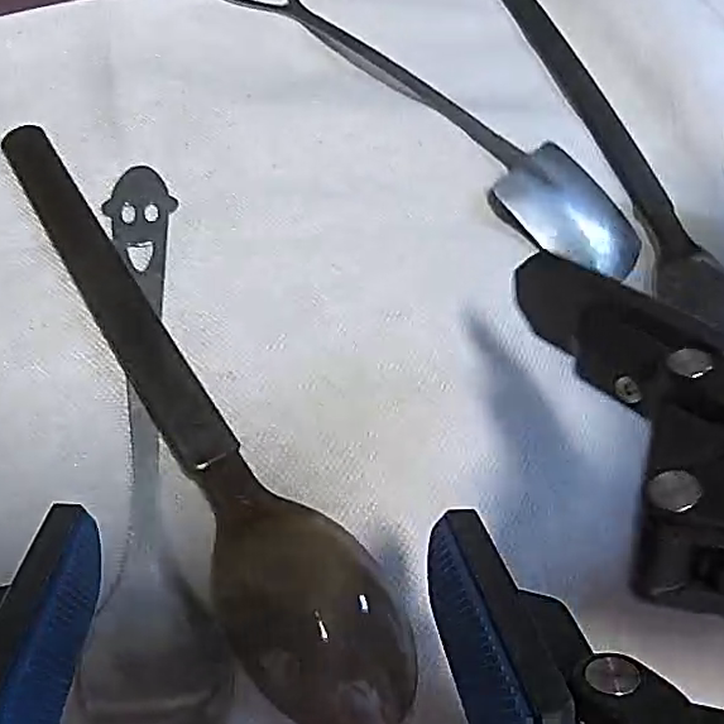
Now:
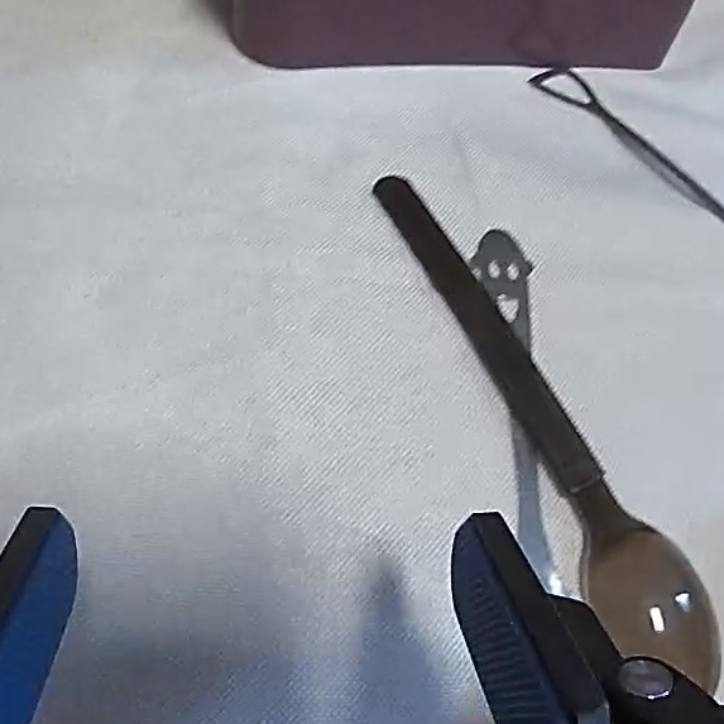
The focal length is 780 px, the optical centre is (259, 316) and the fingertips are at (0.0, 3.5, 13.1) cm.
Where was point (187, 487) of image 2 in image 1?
out of view
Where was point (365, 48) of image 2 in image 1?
out of view
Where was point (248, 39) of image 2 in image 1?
out of view
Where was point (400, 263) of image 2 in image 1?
[20, 223]
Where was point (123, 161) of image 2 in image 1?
out of view
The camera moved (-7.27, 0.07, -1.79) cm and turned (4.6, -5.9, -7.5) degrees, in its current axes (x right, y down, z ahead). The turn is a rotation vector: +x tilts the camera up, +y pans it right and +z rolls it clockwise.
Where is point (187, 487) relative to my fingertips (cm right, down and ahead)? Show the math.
Match in image 1: out of view, so can't triangulate
Depth ≈ 16.7 cm
Right of the camera = (x - centre x) × depth / focal length = (187 - 259) × 16.7 / 780 = -1.5 cm
Down from the camera = (y - centre y) × depth / focal length = (487 - 316) × 16.7 / 780 = 3.7 cm
From the fingertips = (right, down, depth) - fingertips = (-1.5, 3.7, 16.7) - (0.0, 3.5, 13.1) = (-1.5, 0.2, 3.6) cm
Between the fingers? no
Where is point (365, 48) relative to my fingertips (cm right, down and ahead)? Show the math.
Match in image 1: out of view, so can't triangulate
Depth ≈ 24.6 cm
Right of the camera ≈ 3.5 cm
Down from the camera ≈ -8.9 cm
From the fingertips = (right, down, depth) - fingertips = (3.5, -8.9, 24.6) - (0.0, 3.5, 13.1) = (3.5, -12.4, 11.5) cm
Between the fingers? no
